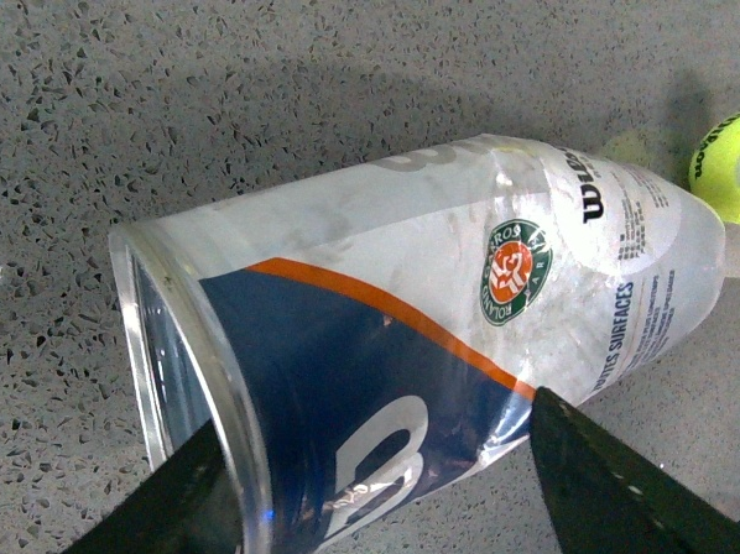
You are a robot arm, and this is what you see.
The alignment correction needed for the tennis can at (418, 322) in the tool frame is 0.2 inches right and 0.7 inches up.
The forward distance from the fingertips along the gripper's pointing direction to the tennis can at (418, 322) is 0.2 inches.
